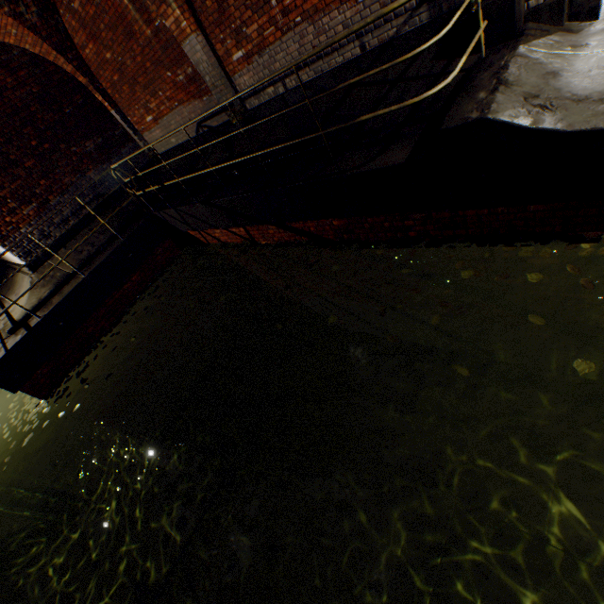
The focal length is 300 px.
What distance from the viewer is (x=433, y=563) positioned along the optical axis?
16.5 feet

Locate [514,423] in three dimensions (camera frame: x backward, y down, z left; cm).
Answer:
(-536, 215, -378)

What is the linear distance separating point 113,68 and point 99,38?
63 centimetres

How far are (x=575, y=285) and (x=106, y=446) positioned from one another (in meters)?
13.2

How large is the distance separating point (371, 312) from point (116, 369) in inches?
260

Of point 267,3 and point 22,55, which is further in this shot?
point 22,55

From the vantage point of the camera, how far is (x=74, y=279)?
7434 millimetres

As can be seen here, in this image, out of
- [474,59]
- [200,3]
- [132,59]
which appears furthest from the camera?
[132,59]

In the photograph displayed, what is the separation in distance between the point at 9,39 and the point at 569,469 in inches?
568

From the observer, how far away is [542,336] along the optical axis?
4609 millimetres

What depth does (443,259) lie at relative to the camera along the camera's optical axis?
3.84m

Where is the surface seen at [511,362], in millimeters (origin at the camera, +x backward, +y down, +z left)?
(-5527, 1114, -3826)

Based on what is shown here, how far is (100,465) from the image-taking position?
10.3 meters

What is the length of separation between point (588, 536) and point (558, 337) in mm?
2882

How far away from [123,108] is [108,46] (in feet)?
5.68

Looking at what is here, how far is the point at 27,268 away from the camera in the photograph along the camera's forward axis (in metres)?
7.94

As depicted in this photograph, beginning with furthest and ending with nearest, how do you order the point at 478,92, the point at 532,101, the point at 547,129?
1. the point at 478,92
2. the point at 532,101
3. the point at 547,129

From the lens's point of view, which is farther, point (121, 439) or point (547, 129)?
point (121, 439)

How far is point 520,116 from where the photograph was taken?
268 centimetres

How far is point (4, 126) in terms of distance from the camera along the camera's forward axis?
292 inches

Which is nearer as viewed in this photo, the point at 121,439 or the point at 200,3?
the point at 200,3

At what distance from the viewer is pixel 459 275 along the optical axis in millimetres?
4461

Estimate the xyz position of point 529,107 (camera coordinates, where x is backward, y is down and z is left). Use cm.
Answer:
(-275, -177, -207)
